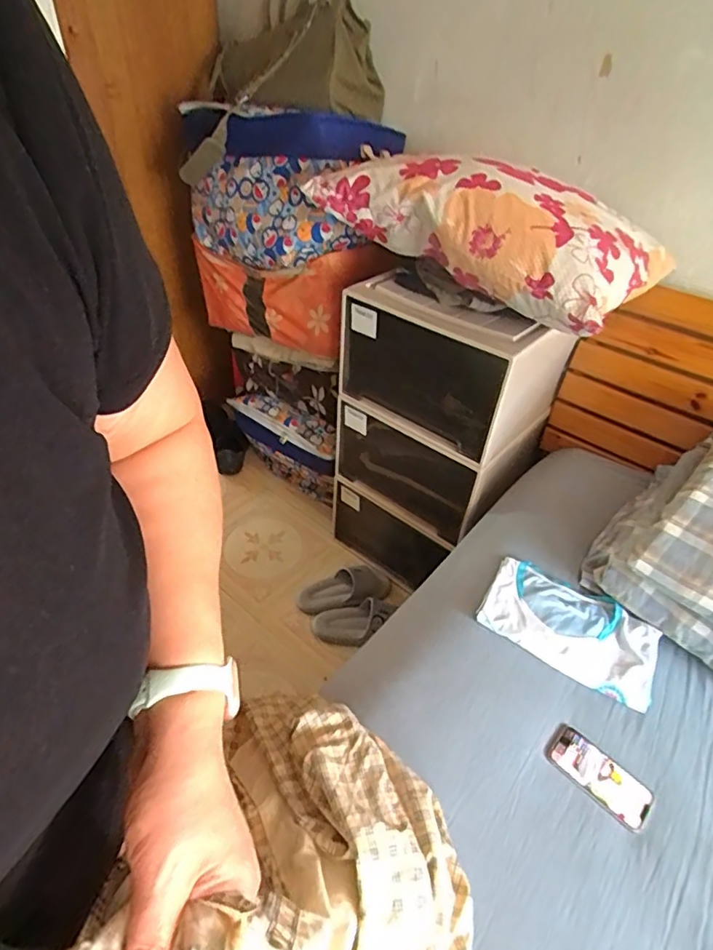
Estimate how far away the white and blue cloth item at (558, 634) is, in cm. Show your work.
Edges: (489, 588), (655, 671)
True span across the line of sight ≈ 33.6 cm
Span in the image = √((655 − 489)² + (671 − 588)²) = 186 px
Focal length ≈ 530 px
Distance = focal length × true span ÷ span in the image = 530 × 33.6 ÷ 186 = 95.7 cm
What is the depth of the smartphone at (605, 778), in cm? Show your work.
Edges: (551, 735), (647, 817)
True span across the line of sight ≈ 19.0 cm
Span in the image = √((647 − 551)² + (817 − 735)²) = 126 px
Distance = focal length × true span ÷ span in the image = 530 × 19.0 ÷ 126 = 79.9 cm
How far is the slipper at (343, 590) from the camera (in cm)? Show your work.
Edges: (296, 603), (388, 579)
True span across the line of sight ≈ 28.0 cm
Span in the image = √((388 − 296)² + (603 − 579)²) = 95 px
Distance = focal length × true span ÷ span in the image = 530 × 28.0 ÷ 95 = 156.2 cm
